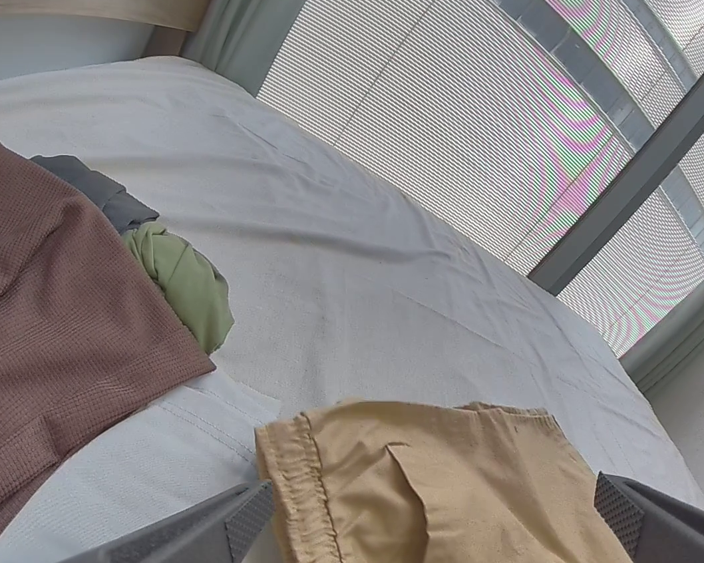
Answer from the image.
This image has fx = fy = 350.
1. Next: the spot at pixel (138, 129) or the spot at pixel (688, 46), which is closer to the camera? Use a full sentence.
Of the spot at pixel (138, 129) and the spot at pixel (688, 46), the camera is closer to the spot at pixel (138, 129).
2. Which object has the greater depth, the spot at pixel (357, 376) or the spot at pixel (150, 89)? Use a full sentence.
When the spot at pixel (357, 376) and the spot at pixel (150, 89) are compared by camera distance, the farther is the spot at pixel (150, 89).
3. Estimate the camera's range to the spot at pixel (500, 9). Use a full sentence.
Looking through the camera, the spot at pixel (500, 9) is about 0.910 meters away.
